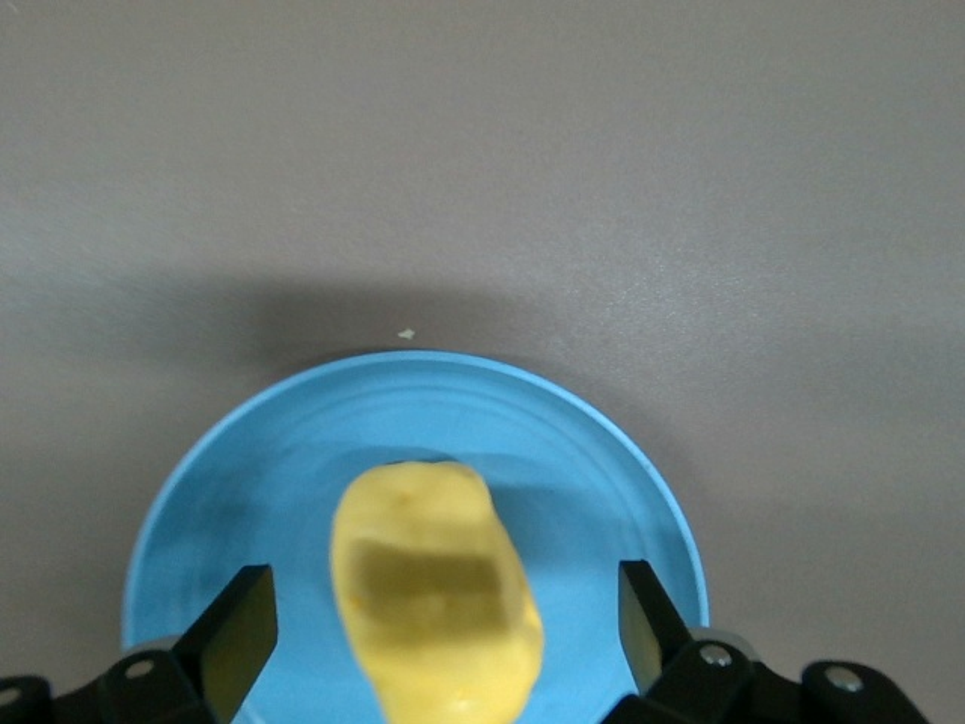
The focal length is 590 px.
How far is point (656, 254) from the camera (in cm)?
21.0
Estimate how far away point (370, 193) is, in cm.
20.6
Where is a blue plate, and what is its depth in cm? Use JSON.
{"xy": [584, 504], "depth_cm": 21.3}
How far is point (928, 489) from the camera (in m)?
0.220
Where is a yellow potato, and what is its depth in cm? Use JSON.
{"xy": [438, 607], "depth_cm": 19.1}
